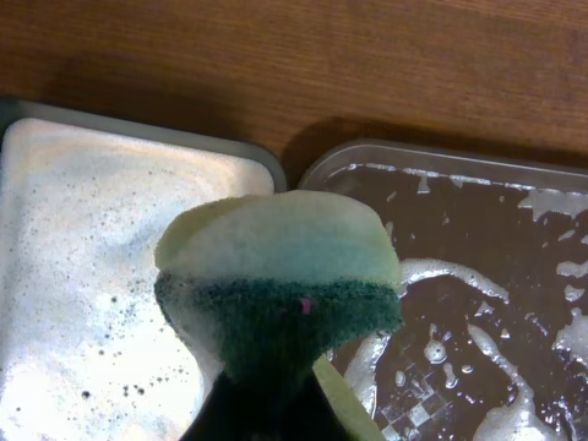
pixel (214, 181) camera range: 25.2 centimeters.
camera depth of pixel (453, 409): 27.7 centimeters.
depth to pixel (66, 218): 24.7 centimeters.
